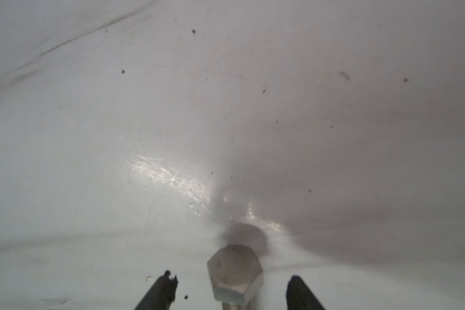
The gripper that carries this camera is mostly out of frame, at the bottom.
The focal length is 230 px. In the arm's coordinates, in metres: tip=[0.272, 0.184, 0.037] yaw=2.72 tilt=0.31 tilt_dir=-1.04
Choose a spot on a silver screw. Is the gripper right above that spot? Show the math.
Silver screw: pixel (234, 265)
Spot straight below the gripper: (228, 277)
Gap right in the picture ≈ 0.001 m
Gap up in the picture ≈ 0.002 m
Picture right, in the arm's axes = (cos(yaw), sin(yaw)) = (cos(2.72), sin(2.72)) = (-0.912, 0.409)
Picture up, in the arm's axes = (-sin(yaw), cos(yaw)) = (-0.409, -0.912)
Move = gap right * picture right + gap up * picture up = 0.001 * (-0.912, 0.409) + 0.002 * (-0.409, -0.912) = (-0.002, -0.001) m
Goal = tip + move = (0.272, 0.184) + (-0.002, -0.001) = (0.270, 0.183) m
Length of the move = sqrt((-0.002)^2 + (-0.001)^2) = 0.002 m
Lined up (within 0.02 m)? 0.002 < 0.02, so yes
